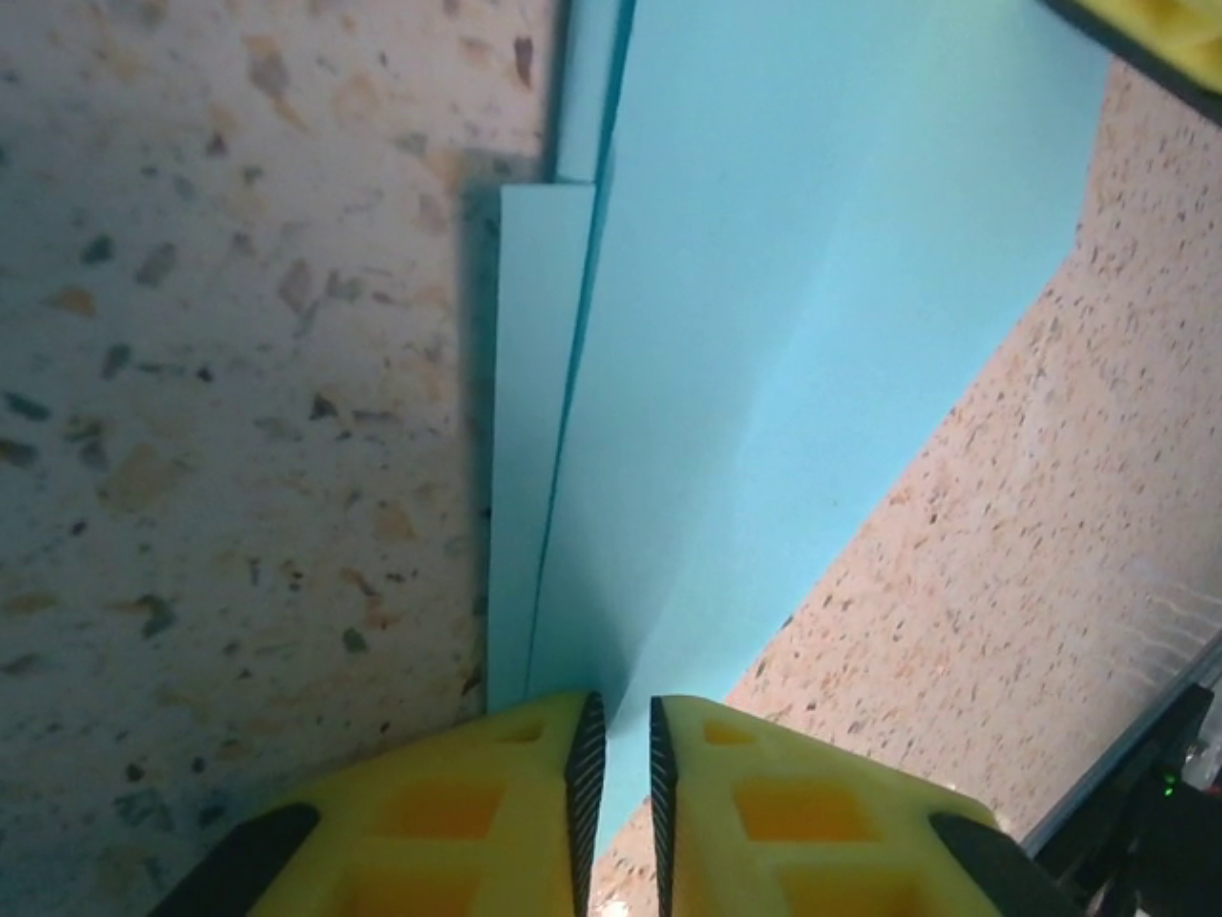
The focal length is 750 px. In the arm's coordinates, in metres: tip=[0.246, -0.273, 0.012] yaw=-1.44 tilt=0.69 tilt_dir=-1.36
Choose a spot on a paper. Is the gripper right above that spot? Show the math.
Paper: pixel (545, 218)
Where the gripper would land: (604, 715)
Error right in the picture ≈ -0.007 m
Error up in the picture ≈ 0.061 m
Picture right, in the arm's axes = (cos(yaw), sin(yaw)) = (cos(-1.44), sin(-1.44)) = (0.130, -0.991)
Picture up, in the arm's axes = (-sin(yaw), cos(yaw)) = (0.991, 0.130)
Move = error right × picture right + error up × picture up = -0.007 × (0.130, -0.991) + 0.061 × (0.991, 0.130) = (0.060, 0.015) m
New position = tip + move = (0.246, -0.273) + (0.060, 0.015) = (0.306, -0.258) m
Distance to move = √(0.060² + 0.015²) = 0.062 m
Lined up (within 0.02 m)? 0.062 ≥ 0.02, so no
